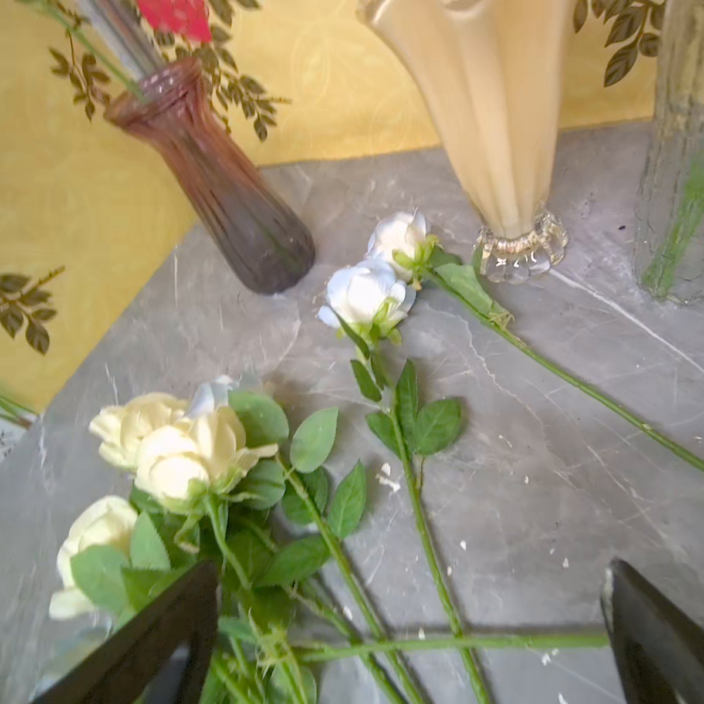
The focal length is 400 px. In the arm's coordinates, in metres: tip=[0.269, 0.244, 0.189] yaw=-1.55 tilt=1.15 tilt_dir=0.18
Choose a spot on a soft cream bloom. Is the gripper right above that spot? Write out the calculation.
Soft cream bloom: pixel (124, 423)
Where the gripper would land: (509, 642)
Offset right in the image ≈ -0.267 m
Offset up in the image ≈ 0.129 m
Image right, in the arm's axes = (cos(yaw), sin(yaw)) = (cos(-1.55), sin(-1.55)) = (0.021, -1.000)
Image up, in the arm's axes = (-sin(yaw), cos(yaw)) = (1.000, 0.021)
Move = offset right × image right + offset up × image up = -0.267 × (0.021, -1.000) + 0.129 × (1.000, 0.021) = (0.123, 0.270) m
Goal = tip + move = (0.269, 0.244) + (0.123, 0.270) = (0.392, 0.514) m
Length of the move = √(0.123² + 0.270²) = 0.297 m
Lined up (within 0.02 m)? 0.297 ≥ 0.02, so no
